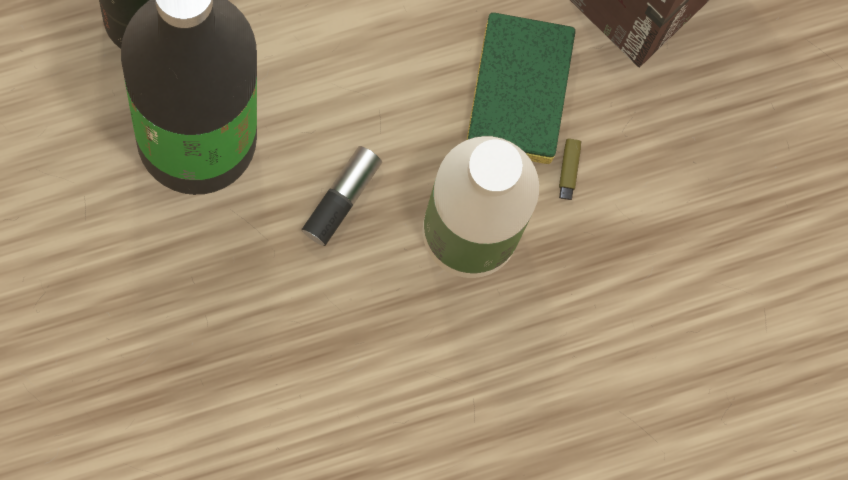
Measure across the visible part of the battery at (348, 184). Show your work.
Actual size ≈ 6.7 cm
Edge pixels: (311, 239), (371, 152)
Size in pixels = √((371 - 311)² + (239 - 152)²) = 106 px
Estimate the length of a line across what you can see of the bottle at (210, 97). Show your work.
Actual size ≈ 7.5 cm
Edge pixels: (128, 97), (256, 97)
Size in pixels = 256 - 128 = 128 px
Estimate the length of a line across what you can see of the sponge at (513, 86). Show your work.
Actual size ≈ 5.5 cm
Edge pixels: (477, 80), (564, 95)
Size in pixels = √((564 - 477)² + (95 - 80)²) = 88 px
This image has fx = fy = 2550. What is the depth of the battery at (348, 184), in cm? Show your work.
Depth = focal length · actual size / size in pixels = 2550 · 6.7 / 106 = 161.2 cm
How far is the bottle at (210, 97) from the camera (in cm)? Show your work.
Depth = focal length · actual size / size in pixels = 2550 · 7.5 / 128 = 149.4 cm
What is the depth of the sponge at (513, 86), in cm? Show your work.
Depth = focal length · actual size / size in pixels = 2550 · 5.5 / 88 = 159.4 cm
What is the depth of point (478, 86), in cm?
160.2
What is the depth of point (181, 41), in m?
1.352
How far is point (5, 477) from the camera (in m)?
1.556
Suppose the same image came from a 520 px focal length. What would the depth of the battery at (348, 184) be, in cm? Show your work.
Depth = focal length · actual size / size in pixels = 520 · 6.7 / 106 = 32.9 cm
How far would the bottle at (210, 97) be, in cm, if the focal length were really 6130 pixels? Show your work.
Depth = focal length · actual size / size in pixels = 6130 · 7.5 / 128 = 359.2 cm
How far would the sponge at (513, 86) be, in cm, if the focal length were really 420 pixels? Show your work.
Depth = focal length · actual size / size in pixels = 420 · 5.5 / 88 = 26.2 cm
